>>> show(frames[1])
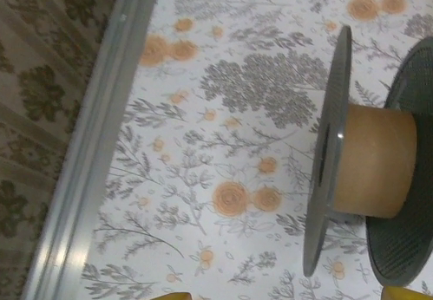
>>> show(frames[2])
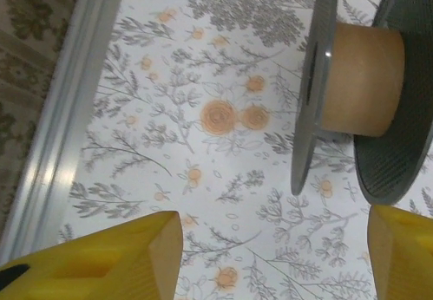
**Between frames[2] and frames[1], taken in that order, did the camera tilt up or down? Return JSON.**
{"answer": "up"}

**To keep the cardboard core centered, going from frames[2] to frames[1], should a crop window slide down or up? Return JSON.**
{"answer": "down"}

